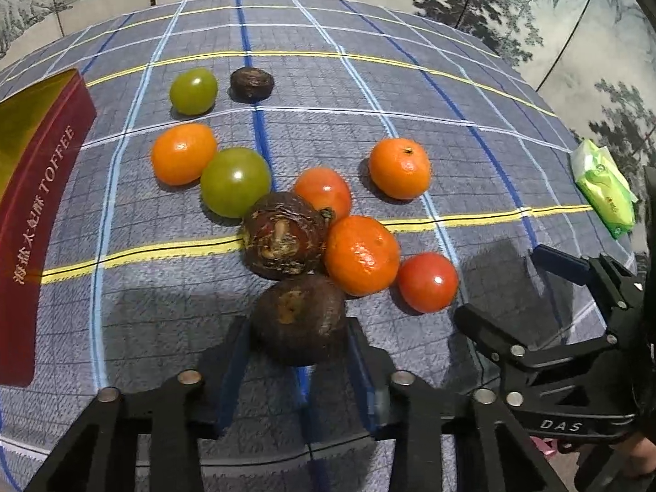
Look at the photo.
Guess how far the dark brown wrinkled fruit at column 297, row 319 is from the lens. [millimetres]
106 millimetres

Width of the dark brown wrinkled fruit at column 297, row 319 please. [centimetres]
3.9 centimetres

